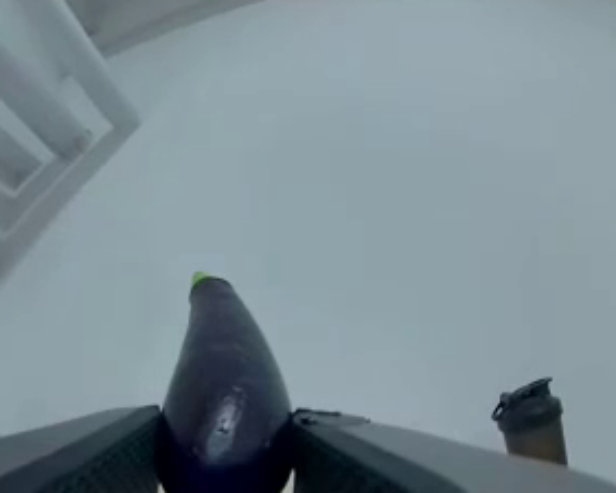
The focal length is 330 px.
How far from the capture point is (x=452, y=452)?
2.77 inches

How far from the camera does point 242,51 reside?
117.0 centimetres

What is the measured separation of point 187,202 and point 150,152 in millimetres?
274

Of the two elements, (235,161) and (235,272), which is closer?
(235,272)

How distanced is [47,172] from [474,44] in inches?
64.63

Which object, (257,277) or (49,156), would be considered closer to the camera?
(257,277)

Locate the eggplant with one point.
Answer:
(226, 391)

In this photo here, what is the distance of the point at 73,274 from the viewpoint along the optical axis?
80.3cm

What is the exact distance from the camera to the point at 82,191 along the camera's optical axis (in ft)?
3.065

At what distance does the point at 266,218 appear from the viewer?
2.776 ft

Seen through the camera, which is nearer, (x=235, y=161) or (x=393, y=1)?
(x=235, y=161)

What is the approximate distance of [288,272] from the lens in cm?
78.1

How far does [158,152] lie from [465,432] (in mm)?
1115

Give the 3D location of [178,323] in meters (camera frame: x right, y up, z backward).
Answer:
(-0.304, -0.187, -0.737)

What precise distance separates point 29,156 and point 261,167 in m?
0.825

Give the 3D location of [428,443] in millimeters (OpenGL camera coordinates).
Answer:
(31, -47, -75)

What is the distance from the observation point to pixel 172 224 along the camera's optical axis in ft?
2.805

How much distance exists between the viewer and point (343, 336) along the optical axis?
28.12 inches
